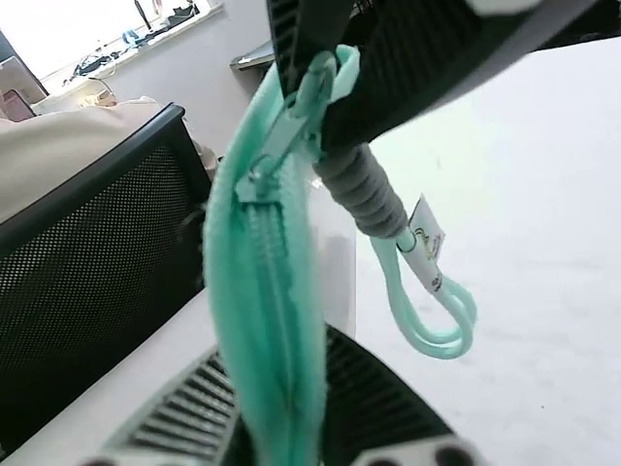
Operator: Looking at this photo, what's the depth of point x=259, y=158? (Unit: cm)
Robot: Looking through the camera, point x=259, y=158 is about 10.1cm away.
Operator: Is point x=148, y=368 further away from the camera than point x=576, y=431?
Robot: yes
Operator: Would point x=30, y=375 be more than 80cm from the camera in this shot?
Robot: no
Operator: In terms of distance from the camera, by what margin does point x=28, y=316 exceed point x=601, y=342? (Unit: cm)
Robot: Relative to point x=601, y=342, point x=28, y=316 is further back by 21.4cm.
